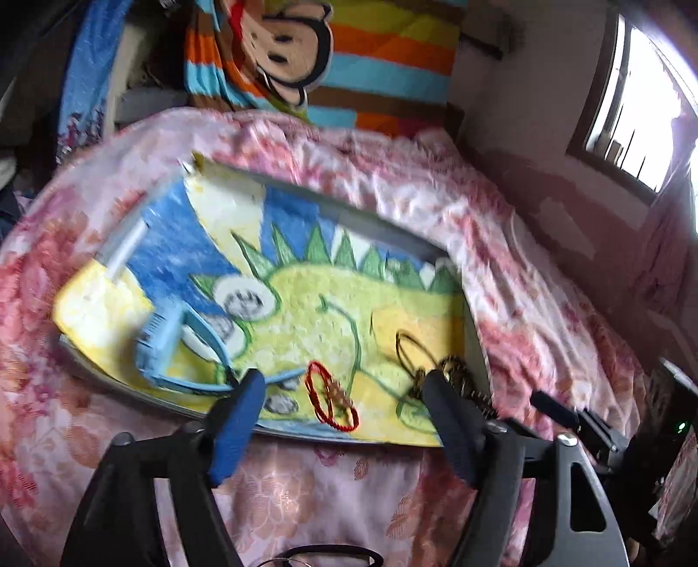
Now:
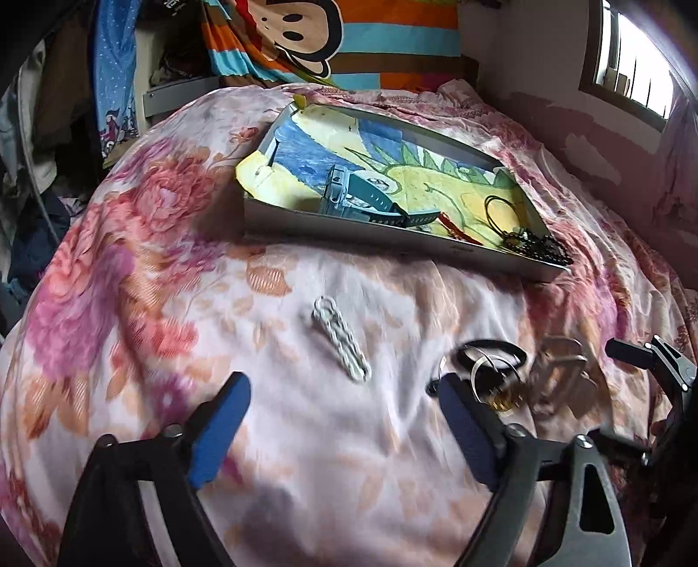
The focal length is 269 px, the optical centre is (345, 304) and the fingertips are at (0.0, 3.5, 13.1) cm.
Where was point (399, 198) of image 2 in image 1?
[268, 327]
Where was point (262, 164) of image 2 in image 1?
[98, 281]
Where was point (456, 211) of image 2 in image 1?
[353, 344]
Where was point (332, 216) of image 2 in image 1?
[136, 391]
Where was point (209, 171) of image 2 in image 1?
[77, 258]
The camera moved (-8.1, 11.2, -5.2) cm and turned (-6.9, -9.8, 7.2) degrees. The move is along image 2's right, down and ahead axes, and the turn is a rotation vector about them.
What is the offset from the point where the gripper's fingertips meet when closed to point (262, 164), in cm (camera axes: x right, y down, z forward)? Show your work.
Match in image 1: (98, 281)
Lens distortion: too large to triangulate
Estimated depth ≈ 21.1 cm
Right of the camera ≈ -7.5 cm
Down from the camera ≈ -12.6 cm
From the fingertips = (right, down, depth) − fingertips = (-7.5, -12.6, 21.1) − (0.0, 3.5, 13.1) = (-7.5, -16.1, 8.0) cm
Would the fingertips close on that exact spot? no
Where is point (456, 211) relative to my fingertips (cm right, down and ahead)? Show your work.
Match in image 1: (353, 344)
Lens distortion: too large to triangulate
Estimated depth ≈ 28.4 cm
Right of the camera ≈ 13.1 cm
Down from the camera ≈ -10.9 cm
From the fingertips = (right, down, depth) − fingertips = (13.1, -10.9, 28.4) − (0.0, 3.5, 13.1) = (13.1, -14.4, 15.3) cm
Would the fingertips close on that exact spot? no
